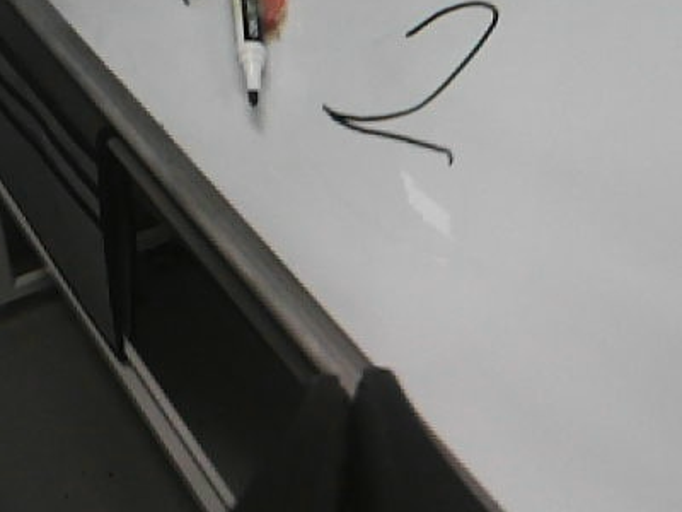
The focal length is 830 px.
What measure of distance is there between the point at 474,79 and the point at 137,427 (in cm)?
107.9

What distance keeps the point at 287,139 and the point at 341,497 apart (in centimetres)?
32.8

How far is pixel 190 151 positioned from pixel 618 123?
0.220 meters

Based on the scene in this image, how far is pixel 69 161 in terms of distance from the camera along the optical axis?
2.357 feet

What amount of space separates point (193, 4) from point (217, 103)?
67mm

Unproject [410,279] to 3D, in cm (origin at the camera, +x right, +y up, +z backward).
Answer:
(2.9, -1.0, -35.4)

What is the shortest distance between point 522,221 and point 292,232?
112mm

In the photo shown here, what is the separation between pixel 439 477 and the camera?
0.086m

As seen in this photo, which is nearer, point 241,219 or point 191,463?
point 241,219

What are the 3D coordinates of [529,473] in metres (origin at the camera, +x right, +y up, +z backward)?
(0.069, -0.080, -0.312)

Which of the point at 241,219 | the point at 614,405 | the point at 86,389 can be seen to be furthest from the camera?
the point at 86,389

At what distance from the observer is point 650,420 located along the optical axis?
29.4cm

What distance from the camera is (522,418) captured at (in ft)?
1.042

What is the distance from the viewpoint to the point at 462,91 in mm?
361

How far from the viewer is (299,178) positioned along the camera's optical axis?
0.396 metres

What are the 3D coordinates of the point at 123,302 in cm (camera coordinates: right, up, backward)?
(-20.0, -4.3, -77.8)

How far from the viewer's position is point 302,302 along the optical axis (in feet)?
1.239

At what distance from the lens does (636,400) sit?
298 mm

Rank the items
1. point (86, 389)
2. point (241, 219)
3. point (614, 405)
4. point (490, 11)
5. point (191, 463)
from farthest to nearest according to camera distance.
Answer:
point (86, 389) > point (191, 463) > point (241, 219) > point (490, 11) > point (614, 405)

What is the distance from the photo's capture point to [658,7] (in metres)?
0.325

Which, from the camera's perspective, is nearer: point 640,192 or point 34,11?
point 640,192

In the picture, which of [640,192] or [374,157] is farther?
[374,157]

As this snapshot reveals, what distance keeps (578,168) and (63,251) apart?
0.658 meters
